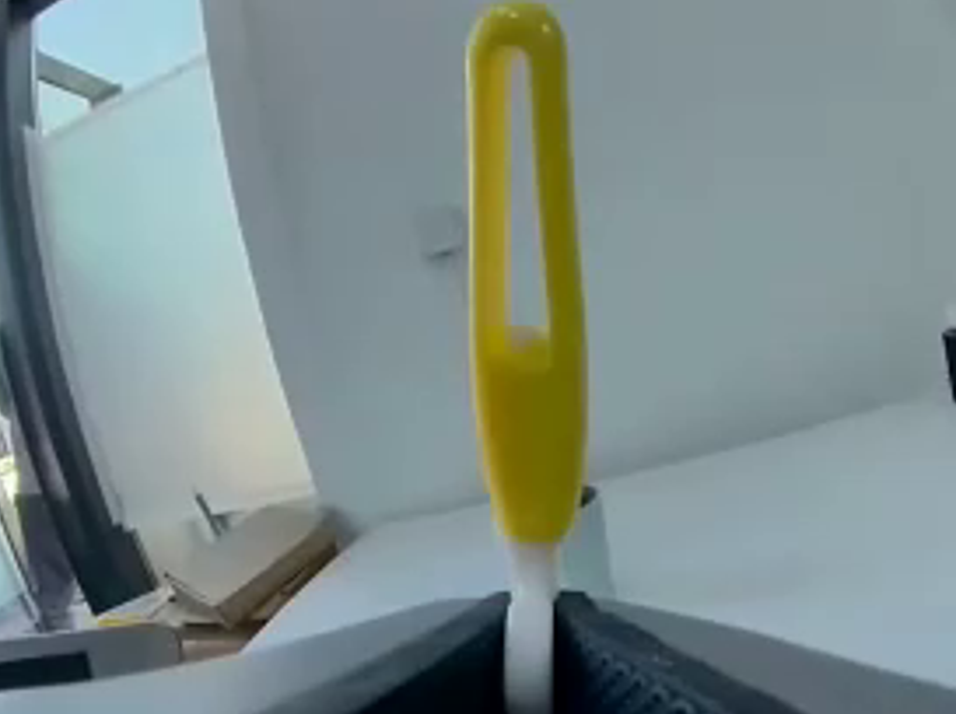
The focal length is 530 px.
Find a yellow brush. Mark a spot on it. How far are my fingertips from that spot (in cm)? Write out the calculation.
Where the fingertips would meet: at (511, 582), depth ≈ 10.7 cm
Yellow brush: at (527, 379), depth ≈ 9.9 cm
Forward = object depth - fingertip depth = 9.9 - 10.7 = -0.8 cm
Right of the fingertips ≈ 0.4 cm
Down from the fingertips ≈ -4.4 cm
Total distance = sqrt(forward^2 + right^2 + down^2) = sqrt((-0.8)^2 + 0.4^2 + (-4.4)^2) = 4.5 cm
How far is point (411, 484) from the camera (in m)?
0.93
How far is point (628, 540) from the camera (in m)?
0.64
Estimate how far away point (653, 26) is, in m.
0.86
